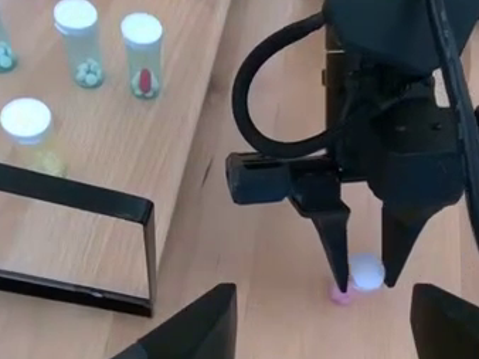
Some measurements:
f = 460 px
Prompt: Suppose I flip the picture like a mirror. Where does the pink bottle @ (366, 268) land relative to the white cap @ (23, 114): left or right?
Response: left

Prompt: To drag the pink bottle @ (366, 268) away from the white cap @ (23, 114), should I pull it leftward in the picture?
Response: no

